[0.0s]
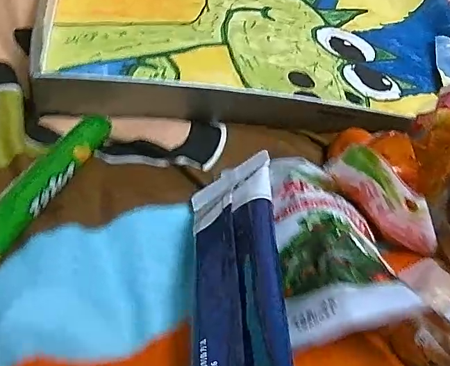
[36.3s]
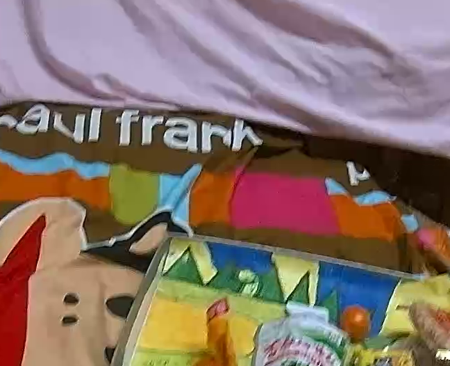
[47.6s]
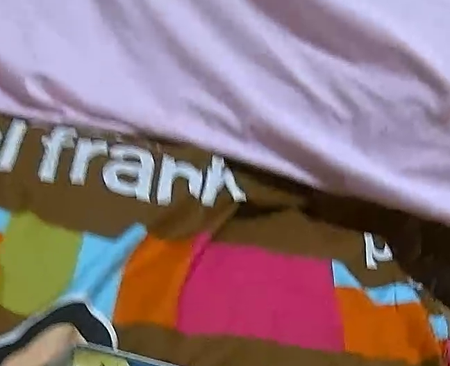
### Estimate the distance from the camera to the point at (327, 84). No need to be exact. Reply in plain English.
Roughly 55 centimetres from the viewpoint.

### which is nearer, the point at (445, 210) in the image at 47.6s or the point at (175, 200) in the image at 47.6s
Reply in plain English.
The point at (175, 200) in the image at 47.6s is the nearer one.

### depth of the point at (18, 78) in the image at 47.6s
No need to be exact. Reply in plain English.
The camera is 54 centimetres from the point at (18, 78) in the image at 47.6s.

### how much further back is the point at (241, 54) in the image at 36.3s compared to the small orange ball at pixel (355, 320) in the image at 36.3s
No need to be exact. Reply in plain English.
The gap is 31 centimetres.

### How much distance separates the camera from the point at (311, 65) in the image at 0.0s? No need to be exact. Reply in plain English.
About 39 centimetres.

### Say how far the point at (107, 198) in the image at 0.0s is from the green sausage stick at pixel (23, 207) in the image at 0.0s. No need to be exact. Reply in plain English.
It comes to 4 centimetres.

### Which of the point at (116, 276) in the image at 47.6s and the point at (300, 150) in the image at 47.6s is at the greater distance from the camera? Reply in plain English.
The point at (300, 150) in the image at 47.6s lies farther out.

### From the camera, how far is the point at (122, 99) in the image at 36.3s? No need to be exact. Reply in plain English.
The point at (122, 99) in the image at 36.3s sits about 76 centimetres away.

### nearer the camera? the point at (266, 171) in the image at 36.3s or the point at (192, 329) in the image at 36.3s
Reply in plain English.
the point at (192, 329) in the image at 36.3s

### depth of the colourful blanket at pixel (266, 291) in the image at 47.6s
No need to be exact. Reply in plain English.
I'd estimate 43 centimetres.

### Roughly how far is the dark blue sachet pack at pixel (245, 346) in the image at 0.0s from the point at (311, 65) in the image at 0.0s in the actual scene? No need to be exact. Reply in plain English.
Best guess: 28 centimetres.

